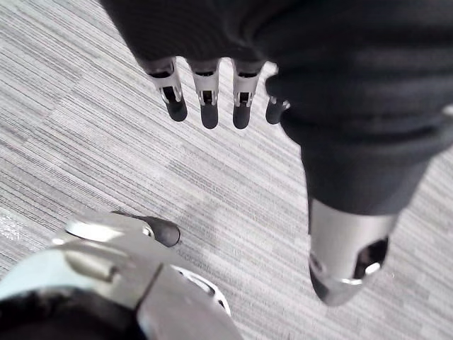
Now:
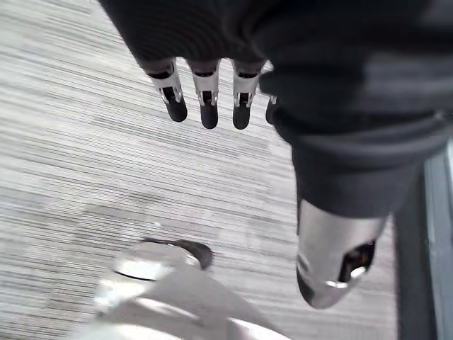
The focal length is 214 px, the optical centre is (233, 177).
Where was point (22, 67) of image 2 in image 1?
hidden
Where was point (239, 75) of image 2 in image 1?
on the gripper
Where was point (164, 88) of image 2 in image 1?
on the gripper
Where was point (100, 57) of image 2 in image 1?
hidden
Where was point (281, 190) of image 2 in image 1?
hidden
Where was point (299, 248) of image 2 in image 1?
on the gripper
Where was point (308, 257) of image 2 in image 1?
on the gripper
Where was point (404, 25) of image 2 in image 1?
on the gripper
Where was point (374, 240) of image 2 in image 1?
on the gripper
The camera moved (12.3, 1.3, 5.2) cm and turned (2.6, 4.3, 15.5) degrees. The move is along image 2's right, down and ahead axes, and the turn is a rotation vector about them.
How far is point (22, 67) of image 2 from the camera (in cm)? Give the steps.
Match in image 1: hidden, so can't triangulate
Estimated depth ≈ 54.6 cm
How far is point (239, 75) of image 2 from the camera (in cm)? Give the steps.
Match in image 1: it moves with the camera, so can't triangulate
Estimated depth ≈ 13.5 cm
